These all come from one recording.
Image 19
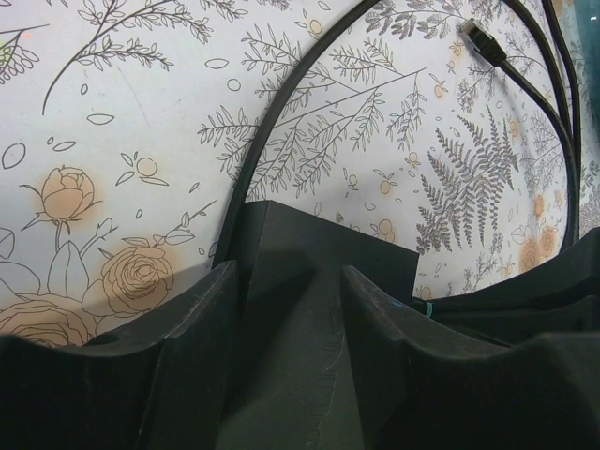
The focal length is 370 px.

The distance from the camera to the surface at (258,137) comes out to 17.1cm.
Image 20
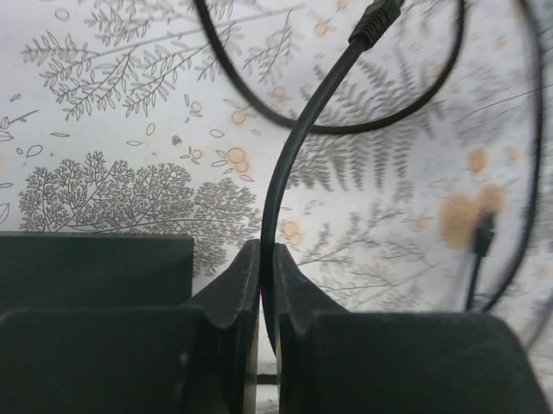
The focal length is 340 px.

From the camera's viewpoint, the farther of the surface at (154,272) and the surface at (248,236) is the surface at (248,236).
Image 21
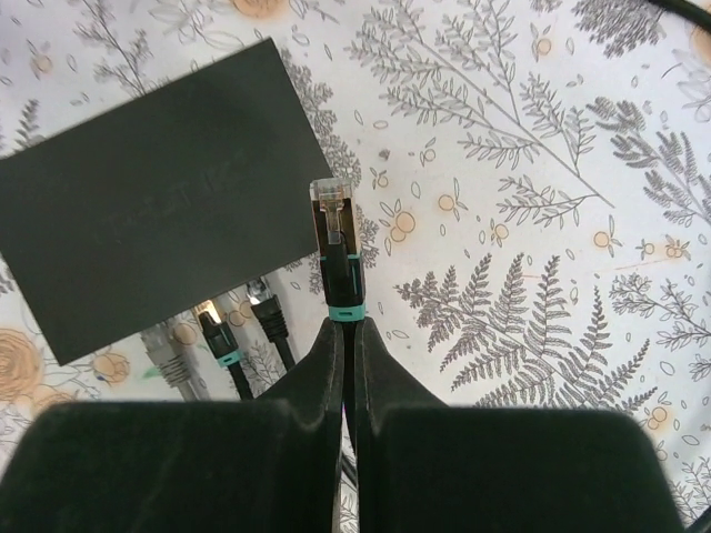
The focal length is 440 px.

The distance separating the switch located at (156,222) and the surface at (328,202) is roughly 12.0cm.
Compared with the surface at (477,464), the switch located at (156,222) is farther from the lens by 17.3cm.
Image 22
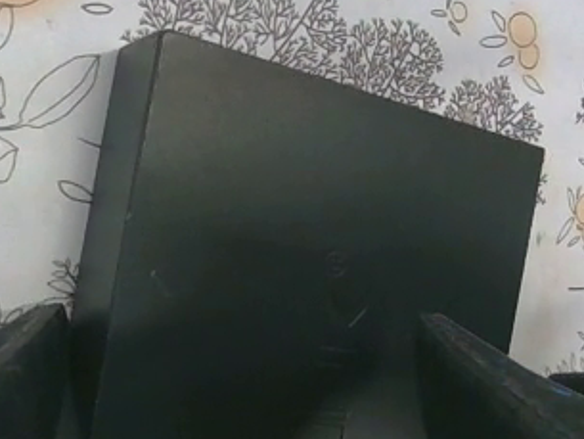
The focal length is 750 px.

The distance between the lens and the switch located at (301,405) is 15.2cm.
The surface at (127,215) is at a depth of 13.1cm.
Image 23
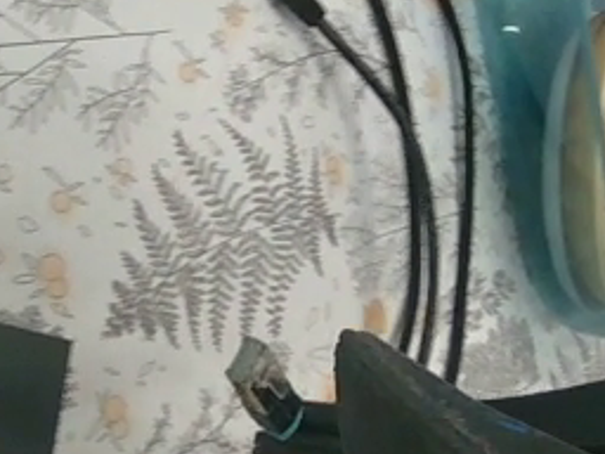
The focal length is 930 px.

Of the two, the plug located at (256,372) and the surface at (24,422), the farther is the surface at (24,422).
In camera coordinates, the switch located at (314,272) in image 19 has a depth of 16.0cm.
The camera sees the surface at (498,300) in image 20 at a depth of 29.0cm.
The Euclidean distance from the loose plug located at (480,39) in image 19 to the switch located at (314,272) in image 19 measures 23.3cm.
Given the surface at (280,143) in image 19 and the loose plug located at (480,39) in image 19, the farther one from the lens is the loose plug located at (480,39) in image 19.
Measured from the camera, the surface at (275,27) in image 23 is 42.9cm away.
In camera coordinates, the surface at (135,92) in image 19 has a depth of 14.2cm.
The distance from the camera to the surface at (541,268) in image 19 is 16.8cm.
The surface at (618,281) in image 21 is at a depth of 23.8cm.
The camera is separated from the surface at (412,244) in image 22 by 16.4cm.
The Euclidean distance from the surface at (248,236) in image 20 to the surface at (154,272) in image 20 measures 6.5cm.
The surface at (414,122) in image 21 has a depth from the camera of 22.9cm.
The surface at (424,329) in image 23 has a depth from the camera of 52.4cm.
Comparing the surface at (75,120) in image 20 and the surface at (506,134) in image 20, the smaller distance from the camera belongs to the surface at (75,120) in image 20.
